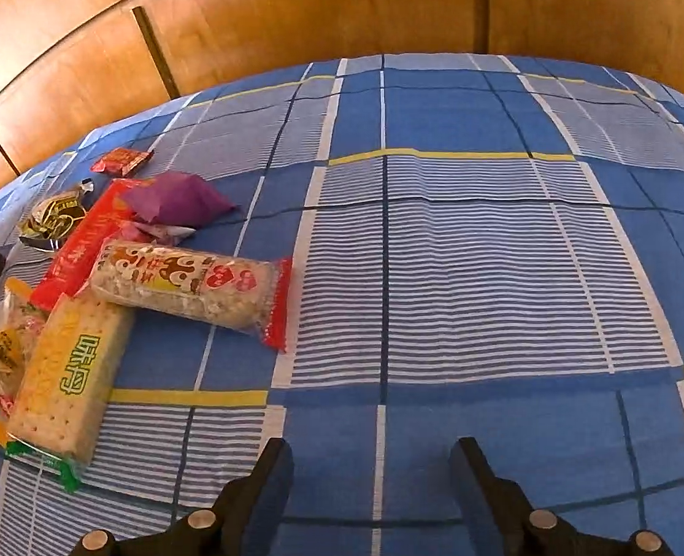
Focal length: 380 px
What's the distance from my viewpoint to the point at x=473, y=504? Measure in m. 0.078 m
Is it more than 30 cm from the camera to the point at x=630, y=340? No
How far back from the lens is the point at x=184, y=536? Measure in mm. 61 mm
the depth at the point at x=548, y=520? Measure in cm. 6.0 cm
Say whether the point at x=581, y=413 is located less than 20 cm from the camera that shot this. Yes
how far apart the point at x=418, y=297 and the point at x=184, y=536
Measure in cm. 12.6 cm
